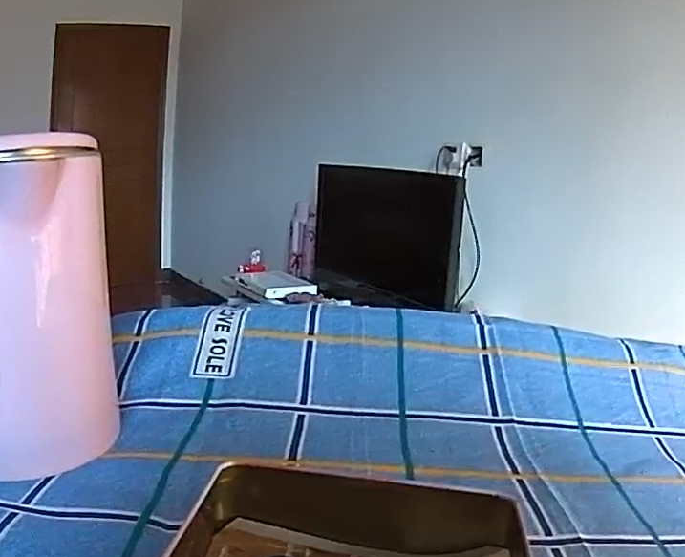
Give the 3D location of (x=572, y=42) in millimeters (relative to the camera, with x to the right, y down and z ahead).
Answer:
(657, -722, 1523)

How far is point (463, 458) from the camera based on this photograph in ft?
1.291

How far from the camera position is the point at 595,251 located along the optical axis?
151.4 cm

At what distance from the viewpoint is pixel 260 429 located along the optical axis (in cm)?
40.9

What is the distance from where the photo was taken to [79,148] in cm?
33.3

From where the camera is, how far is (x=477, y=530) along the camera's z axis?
0.263 m

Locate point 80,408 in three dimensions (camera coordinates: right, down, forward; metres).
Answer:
(-0.171, 0.078, 0.347)

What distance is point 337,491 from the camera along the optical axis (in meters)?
0.271

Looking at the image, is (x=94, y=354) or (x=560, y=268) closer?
(x=94, y=354)

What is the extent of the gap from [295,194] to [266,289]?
0.735m

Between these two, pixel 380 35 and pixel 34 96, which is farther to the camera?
pixel 34 96

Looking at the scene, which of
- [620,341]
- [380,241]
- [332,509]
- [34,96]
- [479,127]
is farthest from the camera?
[34,96]

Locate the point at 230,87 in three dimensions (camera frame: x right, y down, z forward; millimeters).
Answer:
(-661, -1204, 3438)

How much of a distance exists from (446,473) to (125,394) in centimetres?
26.3

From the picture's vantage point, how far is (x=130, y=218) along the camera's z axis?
14.103 feet

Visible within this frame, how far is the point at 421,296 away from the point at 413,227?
8.82 inches

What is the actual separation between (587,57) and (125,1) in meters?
3.648

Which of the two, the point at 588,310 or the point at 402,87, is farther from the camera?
the point at 402,87

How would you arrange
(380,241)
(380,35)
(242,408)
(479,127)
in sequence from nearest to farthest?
1. (242,408)
2. (479,127)
3. (380,241)
4. (380,35)

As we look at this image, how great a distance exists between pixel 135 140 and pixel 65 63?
837 mm

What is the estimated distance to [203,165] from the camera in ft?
12.714

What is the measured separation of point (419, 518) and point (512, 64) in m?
1.734

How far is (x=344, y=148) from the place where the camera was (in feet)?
8.185
